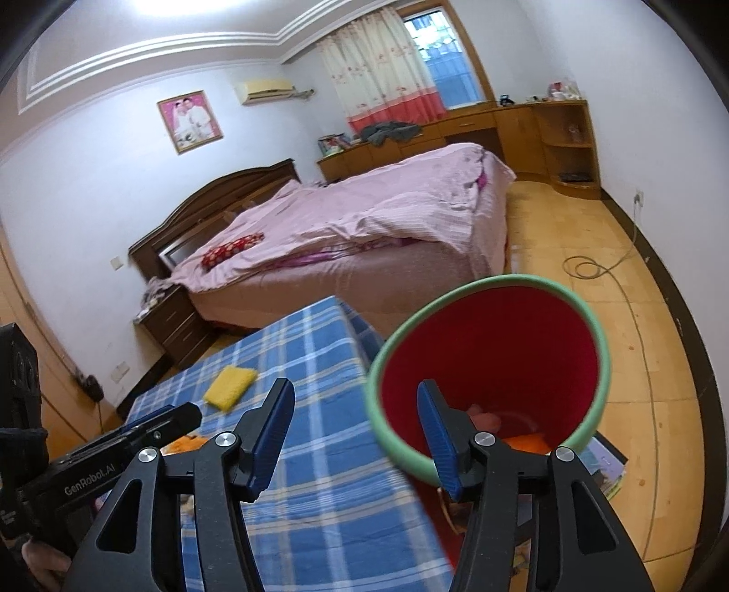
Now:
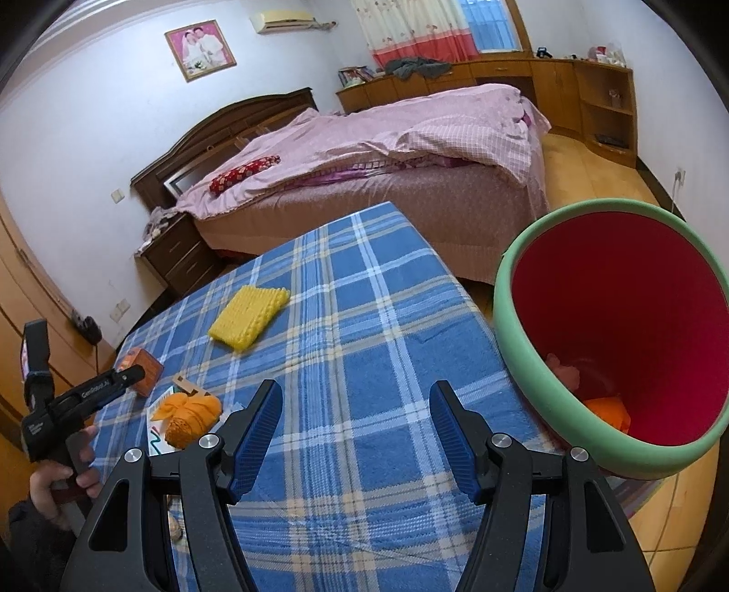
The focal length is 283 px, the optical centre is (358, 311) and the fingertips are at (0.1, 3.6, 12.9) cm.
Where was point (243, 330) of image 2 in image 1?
[226, 397]
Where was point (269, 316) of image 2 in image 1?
[243, 387]
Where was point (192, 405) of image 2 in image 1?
[193, 443]
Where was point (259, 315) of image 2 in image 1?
[236, 386]
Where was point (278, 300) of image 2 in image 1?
[249, 377]
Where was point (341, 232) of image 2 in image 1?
[295, 324]
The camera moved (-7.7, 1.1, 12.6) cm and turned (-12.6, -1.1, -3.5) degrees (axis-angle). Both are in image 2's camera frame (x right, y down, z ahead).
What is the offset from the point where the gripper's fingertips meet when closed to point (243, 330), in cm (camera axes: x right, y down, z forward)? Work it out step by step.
Same point in image 1: (226, 397)
Lens distortion: too large to triangulate
Depth by eye ≈ 25.7 cm
Right of the camera ≈ -11.2 cm
Down from the camera ≈ 1.9 cm
From the fingertips = (right, down, depth) - fingertips = (-11.2, 1.9, 25.7) - (0.1, 3.6, 12.9) = (-11.3, -1.7, 12.8) cm
Between the fingers? no
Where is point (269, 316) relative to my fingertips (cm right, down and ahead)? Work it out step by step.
Same point in image 1: (243, 387)
Lens distortion: too large to triangulate
Depth by eye ≈ 27.0 cm
Right of the camera ≈ -8.7 cm
Down from the camera ≈ 0.5 cm
From the fingertips = (right, down, depth) - fingertips = (-8.7, 0.5, 27.0) - (0.1, 3.6, 12.9) = (-8.8, -3.1, 14.1) cm
Between the fingers? no
